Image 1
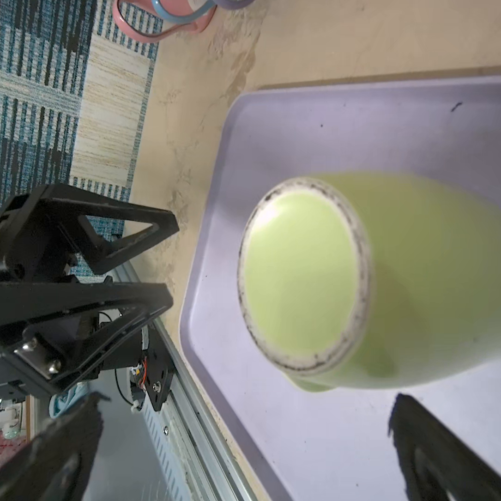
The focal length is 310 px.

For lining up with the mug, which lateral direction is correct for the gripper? right
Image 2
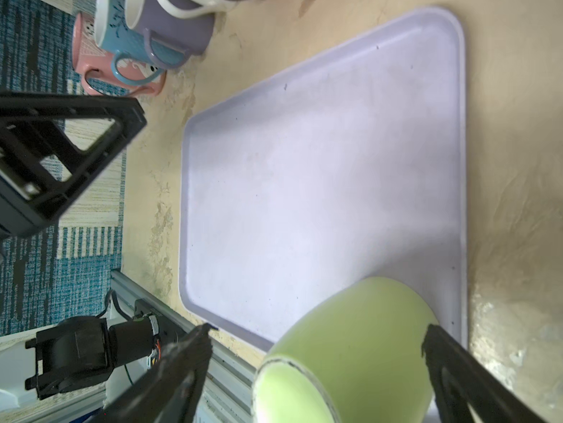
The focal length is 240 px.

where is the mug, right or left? left
